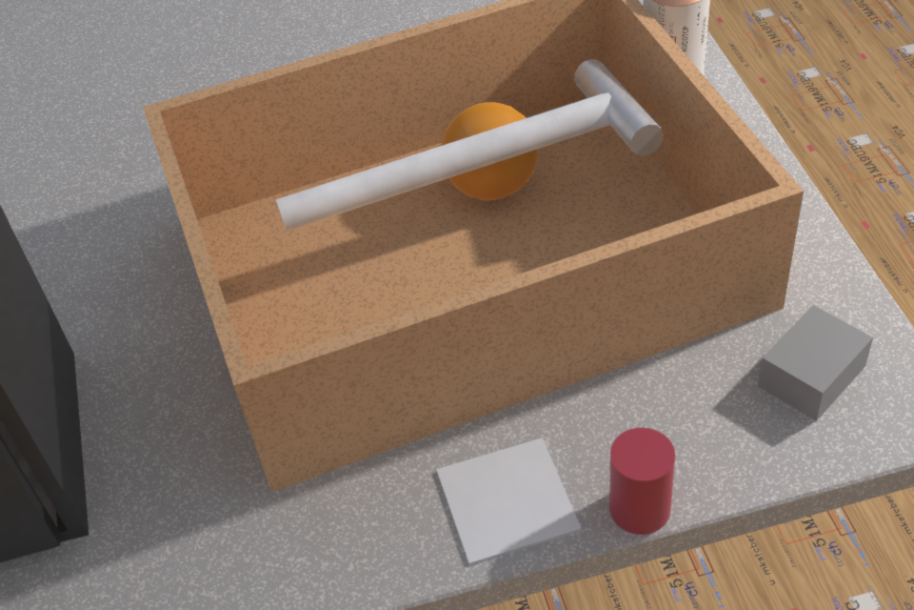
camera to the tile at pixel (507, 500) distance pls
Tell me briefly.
82.3 centimeters.

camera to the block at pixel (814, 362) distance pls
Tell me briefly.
84.2 centimeters.

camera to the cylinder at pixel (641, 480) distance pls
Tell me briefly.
75.4 centimeters.

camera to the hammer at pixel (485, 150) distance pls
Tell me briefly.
93.5 centimeters.

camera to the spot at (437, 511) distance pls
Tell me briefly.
82.6 centimeters.

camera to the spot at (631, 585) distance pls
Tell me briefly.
159.3 centimeters.

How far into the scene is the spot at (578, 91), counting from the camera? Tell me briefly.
Maybe 108.9 centimeters.

